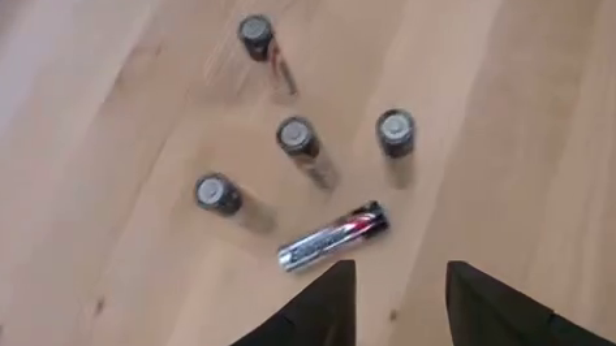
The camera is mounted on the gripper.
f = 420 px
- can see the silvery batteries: Yes
